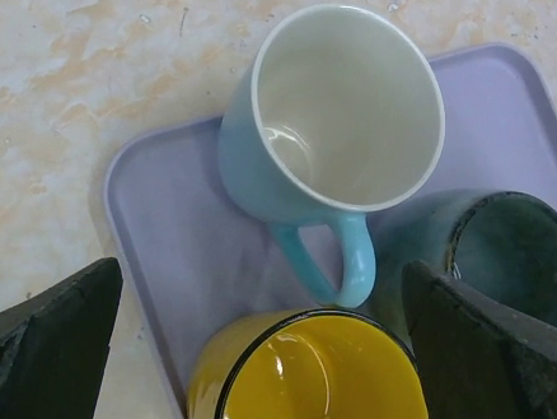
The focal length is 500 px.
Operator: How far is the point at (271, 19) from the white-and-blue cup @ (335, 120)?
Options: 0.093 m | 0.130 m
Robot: 0.093 m
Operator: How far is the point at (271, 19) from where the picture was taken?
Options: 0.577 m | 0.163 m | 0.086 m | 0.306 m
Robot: 0.306 m
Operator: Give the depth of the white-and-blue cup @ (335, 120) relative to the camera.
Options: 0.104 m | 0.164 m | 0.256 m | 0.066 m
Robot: 0.256 m
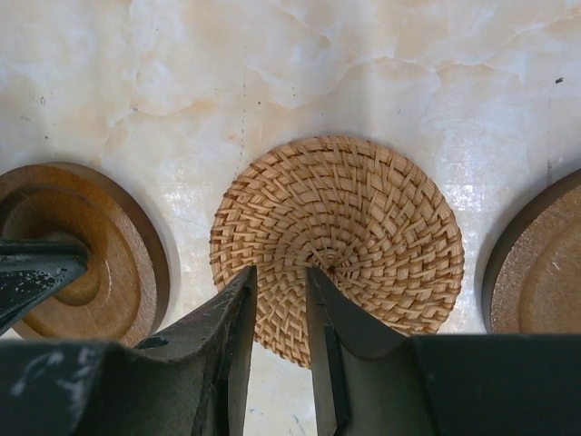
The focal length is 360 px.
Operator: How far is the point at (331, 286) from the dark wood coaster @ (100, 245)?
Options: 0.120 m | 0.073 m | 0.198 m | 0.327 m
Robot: 0.120 m
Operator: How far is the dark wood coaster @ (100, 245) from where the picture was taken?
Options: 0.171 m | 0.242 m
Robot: 0.171 m
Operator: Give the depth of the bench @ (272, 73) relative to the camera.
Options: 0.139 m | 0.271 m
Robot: 0.139 m
